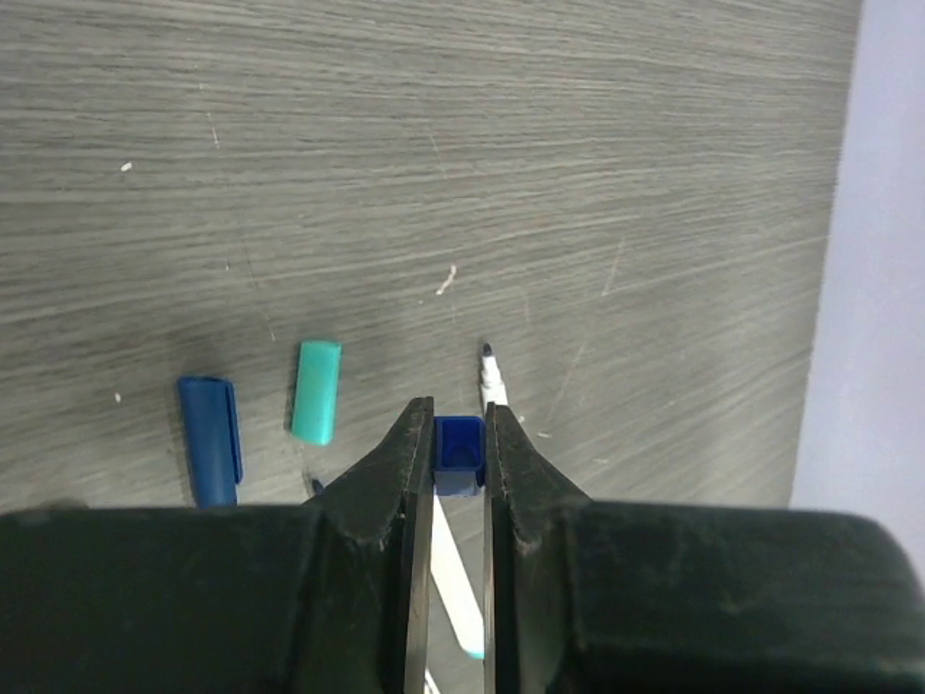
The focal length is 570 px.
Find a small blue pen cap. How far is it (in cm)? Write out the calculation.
Pixel: (207, 398)
Edges: (187, 443), (237, 437)
Apparent size = sqrt((237 - 187)**2 + (443 - 437)**2) = 50 px
Physical size ~ 1.3 cm
Depth = focal length * physical size / apparent size = 570 * 1.3 / 50 = 14.8 cm
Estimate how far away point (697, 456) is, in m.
0.343
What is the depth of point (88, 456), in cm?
14.4
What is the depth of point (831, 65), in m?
0.344
